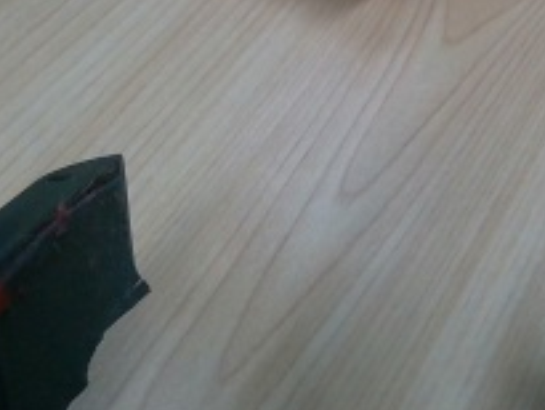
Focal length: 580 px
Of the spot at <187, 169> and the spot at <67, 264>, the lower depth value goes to the spot at <67, 264>.
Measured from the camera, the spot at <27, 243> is 73 mm away.
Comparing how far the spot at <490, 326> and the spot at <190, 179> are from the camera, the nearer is the spot at <490, 326>.
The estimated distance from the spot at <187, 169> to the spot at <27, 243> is 85 mm.
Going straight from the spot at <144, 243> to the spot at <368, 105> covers 69 mm.
